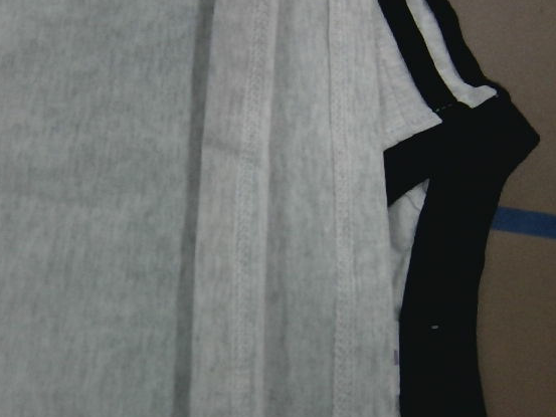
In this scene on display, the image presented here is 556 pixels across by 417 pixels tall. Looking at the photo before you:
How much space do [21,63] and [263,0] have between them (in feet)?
0.33

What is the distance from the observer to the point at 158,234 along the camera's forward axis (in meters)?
0.17

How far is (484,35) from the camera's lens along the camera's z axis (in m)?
0.20

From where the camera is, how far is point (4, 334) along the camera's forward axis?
156 mm

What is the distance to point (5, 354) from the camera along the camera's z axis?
155 millimetres

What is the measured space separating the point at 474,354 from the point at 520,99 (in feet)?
0.35

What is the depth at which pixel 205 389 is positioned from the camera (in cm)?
15.7

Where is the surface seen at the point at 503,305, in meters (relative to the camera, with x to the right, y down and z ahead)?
(0.084, 0.037, 0.176)

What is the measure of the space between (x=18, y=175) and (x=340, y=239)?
0.12 metres

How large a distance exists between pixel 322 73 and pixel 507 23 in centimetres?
8.8

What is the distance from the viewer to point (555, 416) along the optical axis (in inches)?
6.65

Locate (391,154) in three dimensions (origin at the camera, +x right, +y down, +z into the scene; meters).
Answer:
(0.045, -0.021, 0.183)

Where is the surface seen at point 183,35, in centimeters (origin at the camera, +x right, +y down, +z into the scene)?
(-3.8, -7.0, 18.7)

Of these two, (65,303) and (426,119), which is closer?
(65,303)

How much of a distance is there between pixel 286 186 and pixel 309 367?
0.215 feet

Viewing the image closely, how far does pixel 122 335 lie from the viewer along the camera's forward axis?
6.29 inches

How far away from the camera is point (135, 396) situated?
0.512 feet

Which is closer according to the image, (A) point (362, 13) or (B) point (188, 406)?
(B) point (188, 406)

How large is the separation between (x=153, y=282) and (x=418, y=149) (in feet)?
0.37

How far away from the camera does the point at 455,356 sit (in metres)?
0.17
